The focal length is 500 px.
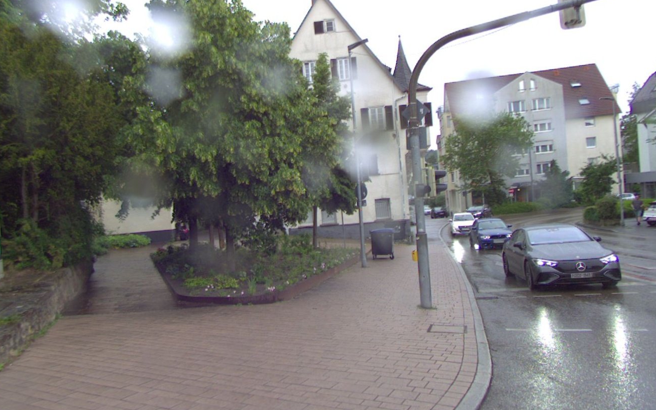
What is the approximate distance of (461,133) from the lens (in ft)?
234

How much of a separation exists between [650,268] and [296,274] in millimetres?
9738

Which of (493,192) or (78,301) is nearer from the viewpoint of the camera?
(78,301)

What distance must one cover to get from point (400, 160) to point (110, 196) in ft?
76.0

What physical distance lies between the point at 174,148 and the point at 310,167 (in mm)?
3558

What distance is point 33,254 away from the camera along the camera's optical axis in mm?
10731

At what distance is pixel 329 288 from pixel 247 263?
343 cm

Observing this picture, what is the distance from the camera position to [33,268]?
10.7 metres

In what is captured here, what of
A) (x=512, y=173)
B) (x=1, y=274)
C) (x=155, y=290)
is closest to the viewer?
(x=1, y=274)

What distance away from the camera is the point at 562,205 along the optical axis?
211 feet

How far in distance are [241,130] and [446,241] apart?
21.7 m

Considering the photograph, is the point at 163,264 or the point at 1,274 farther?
the point at 163,264

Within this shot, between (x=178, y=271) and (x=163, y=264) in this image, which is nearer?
(x=178, y=271)

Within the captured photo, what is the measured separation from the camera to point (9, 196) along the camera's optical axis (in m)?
14.7

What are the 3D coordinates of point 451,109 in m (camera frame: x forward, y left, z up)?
(75.68, -17.70, 13.39)

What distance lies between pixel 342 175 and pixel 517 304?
41.5 feet

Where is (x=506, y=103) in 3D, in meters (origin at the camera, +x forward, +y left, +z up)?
(68.56, -22.98, 12.73)

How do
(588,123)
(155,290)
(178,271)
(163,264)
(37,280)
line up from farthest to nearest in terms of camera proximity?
1. (588,123)
2. (163,264)
3. (178,271)
4. (155,290)
5. (37,280)

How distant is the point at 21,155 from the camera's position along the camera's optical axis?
11164 millimetres

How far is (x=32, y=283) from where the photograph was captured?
8834 millimetres

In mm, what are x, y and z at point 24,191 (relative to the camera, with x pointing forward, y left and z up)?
(12141, 7877, 347)

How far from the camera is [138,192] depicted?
11.6 metres

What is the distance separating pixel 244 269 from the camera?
13.8 metres
